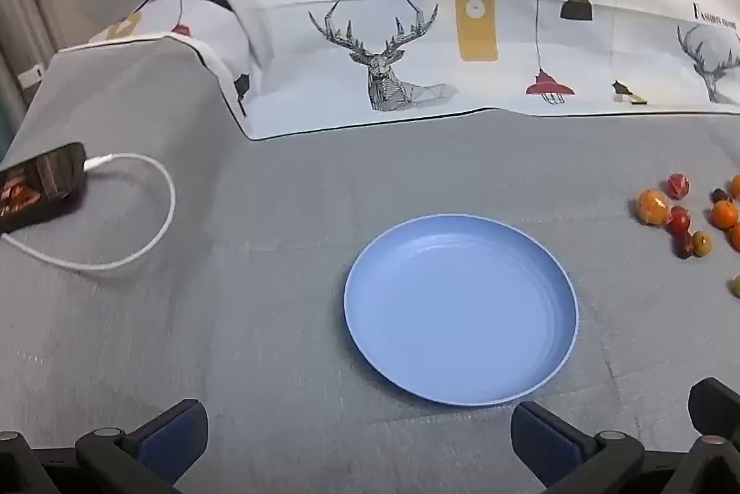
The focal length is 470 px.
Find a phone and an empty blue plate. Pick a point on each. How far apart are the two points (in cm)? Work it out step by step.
Phone: at (7, 197), depth ≈ 27.3 cm
Empty blue plate: at (460, 338), depth ≈ 38.3 cm
Offset across the image ≈ 36.5 cm
Depth offset = 38.3 - 27.3 = 11.0 cm
Distance = √(offset across the image² + depth offset²) = √(36.5² + 11.0²) = 38.1 cm
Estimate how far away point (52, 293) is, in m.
0.255
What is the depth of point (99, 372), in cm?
26.5
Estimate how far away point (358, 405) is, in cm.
35.5
